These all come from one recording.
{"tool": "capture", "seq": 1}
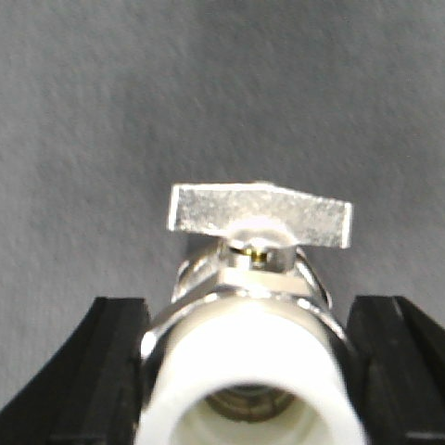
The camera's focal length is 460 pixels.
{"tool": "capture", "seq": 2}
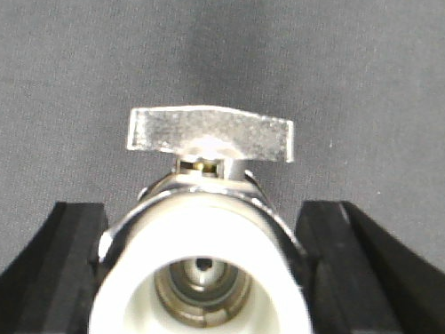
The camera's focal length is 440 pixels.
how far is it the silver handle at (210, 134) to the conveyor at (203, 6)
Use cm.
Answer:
24.2 centimeters
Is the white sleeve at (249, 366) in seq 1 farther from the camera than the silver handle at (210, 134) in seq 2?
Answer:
no
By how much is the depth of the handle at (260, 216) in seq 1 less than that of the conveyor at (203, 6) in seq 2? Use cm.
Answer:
21.5 centimeters
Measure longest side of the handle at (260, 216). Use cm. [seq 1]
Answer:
5.0 centimeters
